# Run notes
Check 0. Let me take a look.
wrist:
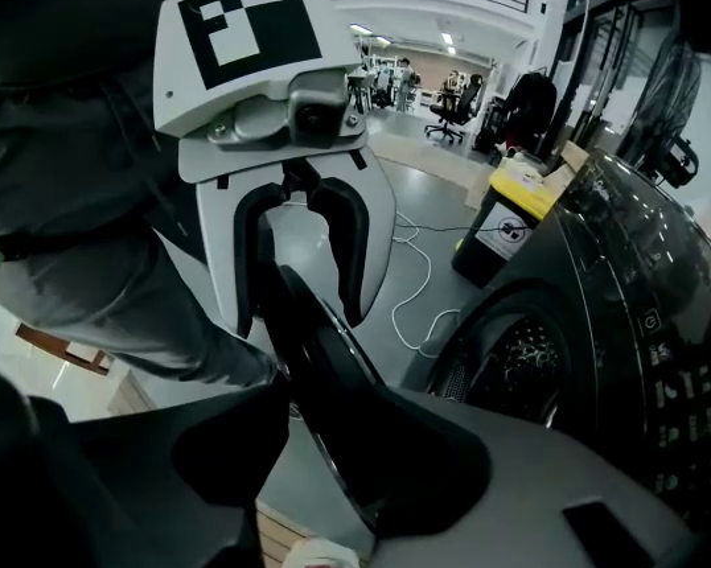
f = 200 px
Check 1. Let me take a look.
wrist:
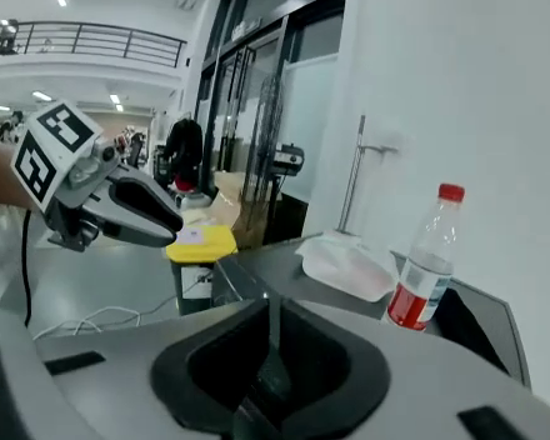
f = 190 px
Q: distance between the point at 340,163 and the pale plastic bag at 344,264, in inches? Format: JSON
{"result_in": 28.3}
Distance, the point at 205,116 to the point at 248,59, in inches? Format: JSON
{"result_in": 59.2}
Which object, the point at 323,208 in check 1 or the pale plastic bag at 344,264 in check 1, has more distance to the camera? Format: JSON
{"result": "point at 323,208 in check 1"}
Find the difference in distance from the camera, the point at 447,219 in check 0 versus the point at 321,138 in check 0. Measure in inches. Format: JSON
{"result_in": 53.4}
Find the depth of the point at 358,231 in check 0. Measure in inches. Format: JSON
{"result_in": 4.6}
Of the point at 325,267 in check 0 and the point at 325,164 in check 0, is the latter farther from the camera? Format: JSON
{"result": false}
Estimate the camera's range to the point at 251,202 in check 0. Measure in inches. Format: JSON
{"result_in": 3.6}
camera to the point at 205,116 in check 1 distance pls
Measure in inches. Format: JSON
{"result_in": 122.6}
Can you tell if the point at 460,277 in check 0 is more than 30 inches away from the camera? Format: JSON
{"result": true}
